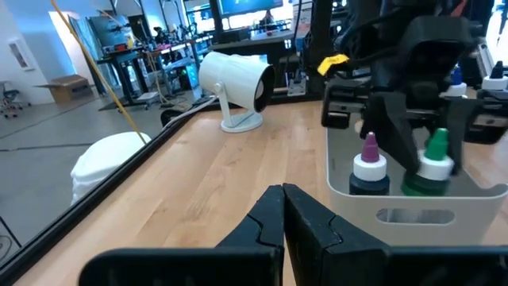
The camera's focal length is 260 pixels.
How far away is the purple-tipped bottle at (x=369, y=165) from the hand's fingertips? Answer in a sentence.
That's about 15.4 cm.
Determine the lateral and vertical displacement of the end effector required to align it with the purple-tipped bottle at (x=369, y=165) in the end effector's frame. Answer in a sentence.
Move 9.2 cm right and 4.1 cm down.
